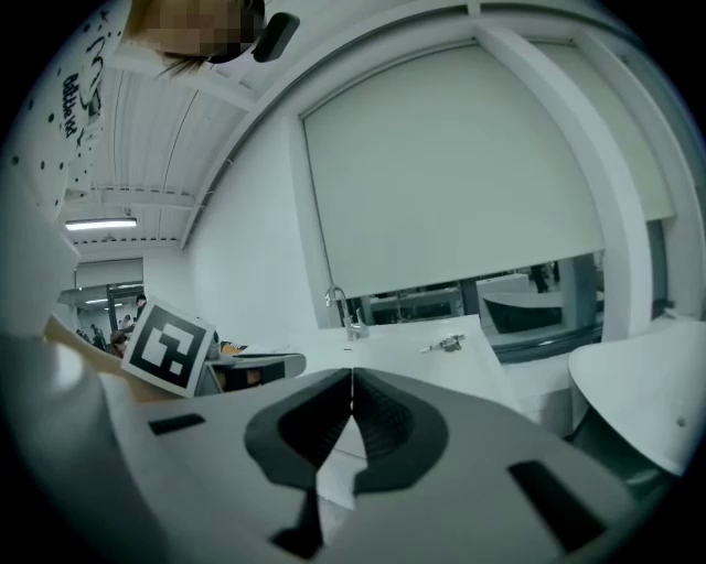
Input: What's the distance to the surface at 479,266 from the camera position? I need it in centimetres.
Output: 63.5
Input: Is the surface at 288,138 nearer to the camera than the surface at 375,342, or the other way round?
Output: surface at 375,342
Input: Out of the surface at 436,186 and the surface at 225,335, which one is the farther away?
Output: surface at 225,335
